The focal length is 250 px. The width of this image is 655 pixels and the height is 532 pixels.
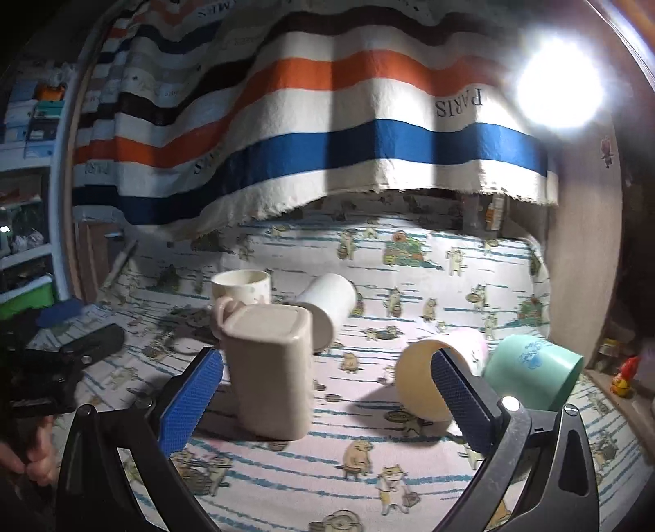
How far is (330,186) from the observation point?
0.387m

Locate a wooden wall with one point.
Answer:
[581,266]

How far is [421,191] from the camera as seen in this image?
0.534 m

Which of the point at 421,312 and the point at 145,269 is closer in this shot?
the point at 421,312

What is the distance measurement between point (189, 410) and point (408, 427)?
0.189 m

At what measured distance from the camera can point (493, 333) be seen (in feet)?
1.218

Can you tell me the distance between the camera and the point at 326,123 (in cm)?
35.0

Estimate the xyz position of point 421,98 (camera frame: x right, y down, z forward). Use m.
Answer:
(0.161, -0.304, 0.329)

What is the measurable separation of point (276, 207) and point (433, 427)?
327 millimetres

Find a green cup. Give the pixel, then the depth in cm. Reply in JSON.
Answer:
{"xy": [532, 373], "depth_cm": 14.4}

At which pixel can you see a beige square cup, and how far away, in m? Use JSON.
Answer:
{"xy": [270, 373], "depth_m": 0.160}

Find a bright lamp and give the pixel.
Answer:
[558,87]

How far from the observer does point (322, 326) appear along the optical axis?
0.299 metres

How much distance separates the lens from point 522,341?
178 millimetres

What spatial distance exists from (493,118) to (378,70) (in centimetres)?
19.5

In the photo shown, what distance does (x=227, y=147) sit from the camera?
1.111 ft

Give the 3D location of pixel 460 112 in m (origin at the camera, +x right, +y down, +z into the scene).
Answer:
(0.230, -0.284, 0.322)

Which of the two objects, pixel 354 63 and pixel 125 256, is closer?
pixel 354 63

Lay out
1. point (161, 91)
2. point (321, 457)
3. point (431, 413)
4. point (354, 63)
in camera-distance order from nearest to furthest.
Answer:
point (321, 457)
point (431, 413)
point (354, 63)
point (161, 91)

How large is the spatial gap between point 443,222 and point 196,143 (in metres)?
0.540

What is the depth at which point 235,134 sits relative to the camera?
1.068 feet
